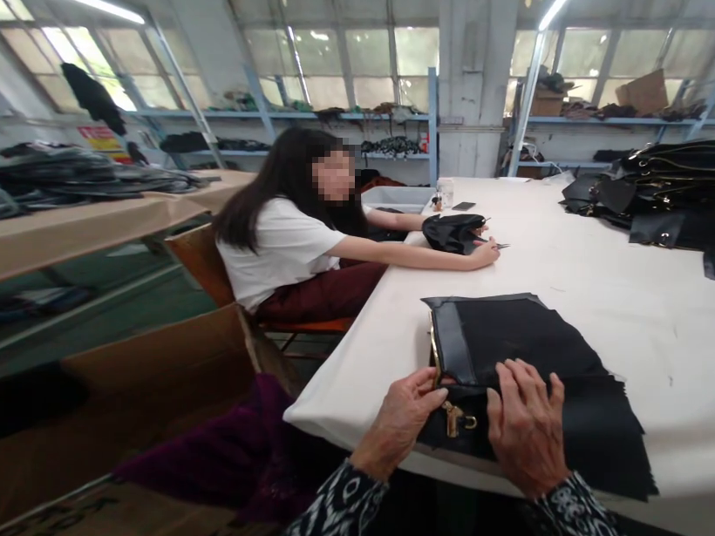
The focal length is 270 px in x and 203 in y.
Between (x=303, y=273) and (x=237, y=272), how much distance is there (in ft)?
0.718

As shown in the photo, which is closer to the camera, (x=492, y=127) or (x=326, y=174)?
(x=326, y=174)

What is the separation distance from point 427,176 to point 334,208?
2.970 metres

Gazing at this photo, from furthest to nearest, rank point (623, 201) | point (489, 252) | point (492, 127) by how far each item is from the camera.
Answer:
1. point (492, 127)
2. point (623, 201)
3. point (489, 252)

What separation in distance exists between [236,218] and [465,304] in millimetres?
631

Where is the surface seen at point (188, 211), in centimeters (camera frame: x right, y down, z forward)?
(-98.4, -47.3, 209.6)

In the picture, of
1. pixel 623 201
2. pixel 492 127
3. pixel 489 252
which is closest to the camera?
pixel 489 252

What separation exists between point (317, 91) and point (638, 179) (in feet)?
13.304

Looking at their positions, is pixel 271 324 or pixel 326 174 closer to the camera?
pixel 326 174

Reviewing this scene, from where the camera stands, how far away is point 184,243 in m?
1.000

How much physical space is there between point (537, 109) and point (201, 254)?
3.414 meters

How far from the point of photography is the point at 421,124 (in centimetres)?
326.1

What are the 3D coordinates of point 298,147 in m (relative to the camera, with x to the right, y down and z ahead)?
(-0.136, -0.401, 0.749)

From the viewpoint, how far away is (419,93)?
3158 millimetres

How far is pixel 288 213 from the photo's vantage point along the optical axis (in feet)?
2.492

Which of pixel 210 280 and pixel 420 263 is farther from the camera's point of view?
pixel 210 280

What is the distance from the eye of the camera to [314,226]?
2.435ft

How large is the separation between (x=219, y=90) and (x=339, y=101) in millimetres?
1289

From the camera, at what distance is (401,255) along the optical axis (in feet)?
2.226

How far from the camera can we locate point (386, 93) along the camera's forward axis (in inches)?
129.60

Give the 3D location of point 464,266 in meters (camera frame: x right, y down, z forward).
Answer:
(0.263, -0.005, 0.640)

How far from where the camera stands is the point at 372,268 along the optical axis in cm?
89.9

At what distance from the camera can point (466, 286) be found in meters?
0.584
